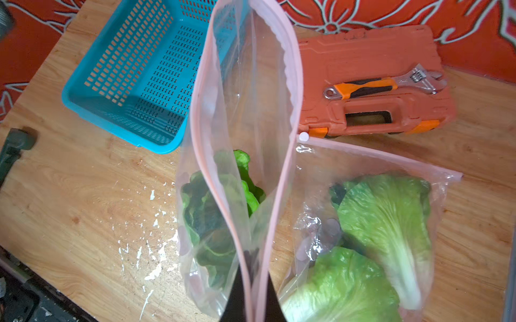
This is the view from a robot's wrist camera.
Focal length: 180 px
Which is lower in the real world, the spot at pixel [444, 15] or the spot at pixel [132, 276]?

The spot at pixel [132, 276].

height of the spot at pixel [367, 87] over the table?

6.9 centimetres.

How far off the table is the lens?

36.8 centimetres.

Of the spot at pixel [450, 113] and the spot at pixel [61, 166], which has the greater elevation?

The spot at pixel [450, 113].

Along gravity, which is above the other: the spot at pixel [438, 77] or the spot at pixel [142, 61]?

The spot at pixel [438, 77].

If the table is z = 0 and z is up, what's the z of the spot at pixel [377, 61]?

5.8 centimetres.

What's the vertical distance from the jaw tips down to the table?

26.4 centimetres.

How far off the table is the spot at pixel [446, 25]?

5.4 centimetres.

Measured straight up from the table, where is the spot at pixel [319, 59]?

5.6 centimetres.

